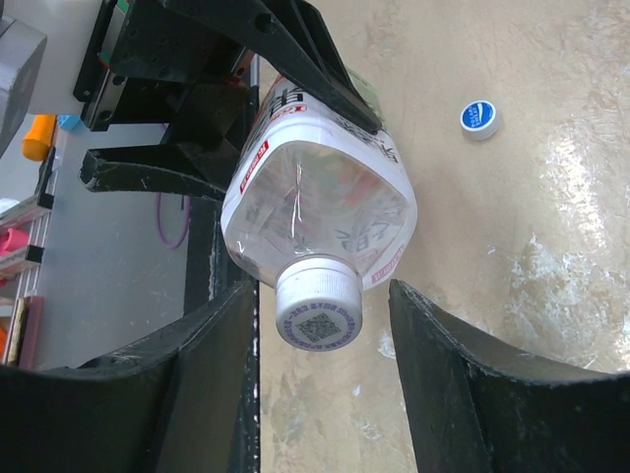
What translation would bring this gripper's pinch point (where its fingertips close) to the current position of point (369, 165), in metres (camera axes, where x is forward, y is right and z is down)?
(0.008, 0.020, -0.049)

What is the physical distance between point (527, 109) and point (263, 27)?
0.25m

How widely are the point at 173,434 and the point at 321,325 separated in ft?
0.21

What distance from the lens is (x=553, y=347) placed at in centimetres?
26.6

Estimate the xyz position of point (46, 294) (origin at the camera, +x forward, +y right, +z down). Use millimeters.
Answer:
(659, -475, 89)

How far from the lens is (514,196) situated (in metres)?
0.31

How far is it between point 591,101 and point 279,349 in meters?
0.34

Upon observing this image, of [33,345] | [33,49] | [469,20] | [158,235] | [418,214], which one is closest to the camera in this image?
[33,49]

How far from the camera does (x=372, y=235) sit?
0.534 ft

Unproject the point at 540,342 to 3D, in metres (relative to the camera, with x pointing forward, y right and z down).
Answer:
(0.271, 0.154, 0.070)

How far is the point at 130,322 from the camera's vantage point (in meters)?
0.51

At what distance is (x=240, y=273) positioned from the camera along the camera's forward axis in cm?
43.6

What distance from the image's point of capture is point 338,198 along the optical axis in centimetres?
15.3

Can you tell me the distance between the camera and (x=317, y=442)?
0.34m

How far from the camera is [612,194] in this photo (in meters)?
0.27

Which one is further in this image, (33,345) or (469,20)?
(33,345)

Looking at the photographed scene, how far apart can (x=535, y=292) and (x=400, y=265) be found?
10.8 centimetres

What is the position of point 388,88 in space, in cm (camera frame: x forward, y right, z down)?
(40.0, 6.8, -16.0)

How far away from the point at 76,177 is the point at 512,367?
32.47 inches

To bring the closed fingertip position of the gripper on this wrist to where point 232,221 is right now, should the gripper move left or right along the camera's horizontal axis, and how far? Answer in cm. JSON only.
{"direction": "left", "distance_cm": 3.7}

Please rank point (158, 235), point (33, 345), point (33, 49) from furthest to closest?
point (33, 345)
point (158, 235)
point (33, 49)

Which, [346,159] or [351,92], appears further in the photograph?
[351,92]

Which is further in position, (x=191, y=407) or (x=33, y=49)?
(x=33, y=49)

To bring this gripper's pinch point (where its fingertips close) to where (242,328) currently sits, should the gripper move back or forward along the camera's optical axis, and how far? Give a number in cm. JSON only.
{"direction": "back", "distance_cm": 1.8}

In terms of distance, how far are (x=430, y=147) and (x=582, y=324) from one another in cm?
18.9

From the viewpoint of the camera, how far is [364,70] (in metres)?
0.42

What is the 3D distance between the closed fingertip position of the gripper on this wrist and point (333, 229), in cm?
2.4
